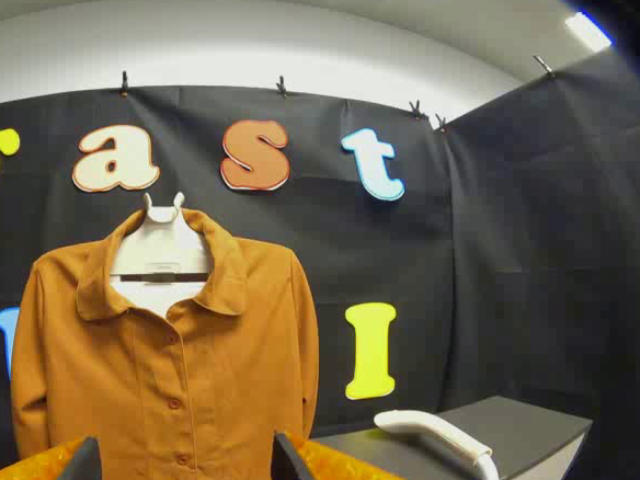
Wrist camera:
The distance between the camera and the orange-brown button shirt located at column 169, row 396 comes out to 0.375m.
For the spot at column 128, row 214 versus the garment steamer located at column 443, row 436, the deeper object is the spot at column 128, row 214.
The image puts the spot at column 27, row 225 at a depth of 0.655m.
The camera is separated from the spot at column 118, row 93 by 0.866m.
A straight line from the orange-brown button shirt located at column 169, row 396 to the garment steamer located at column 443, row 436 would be 0.429m long.
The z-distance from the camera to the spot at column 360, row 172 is 1.131m.
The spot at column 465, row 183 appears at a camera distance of 1.282m.
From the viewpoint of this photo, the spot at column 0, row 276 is 0.588m away.
